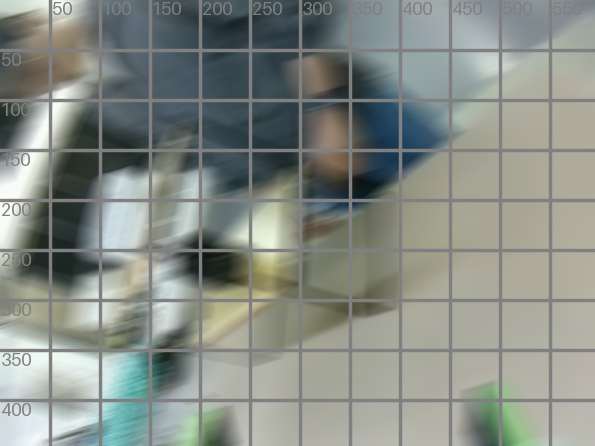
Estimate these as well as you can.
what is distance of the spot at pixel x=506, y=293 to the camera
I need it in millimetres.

465 millimeters

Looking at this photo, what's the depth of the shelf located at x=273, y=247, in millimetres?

664 millimeters

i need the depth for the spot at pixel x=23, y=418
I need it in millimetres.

4655 millimeters

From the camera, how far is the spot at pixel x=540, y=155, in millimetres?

476 millimeters

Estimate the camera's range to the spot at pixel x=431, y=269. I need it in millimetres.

587 millimeters

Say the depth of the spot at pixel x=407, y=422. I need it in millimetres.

535 millimeters

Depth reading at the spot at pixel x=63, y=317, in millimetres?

5253 millimeters

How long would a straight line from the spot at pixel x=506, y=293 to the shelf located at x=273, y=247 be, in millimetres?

333 millimeters

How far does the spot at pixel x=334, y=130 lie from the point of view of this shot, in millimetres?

763 millimeters

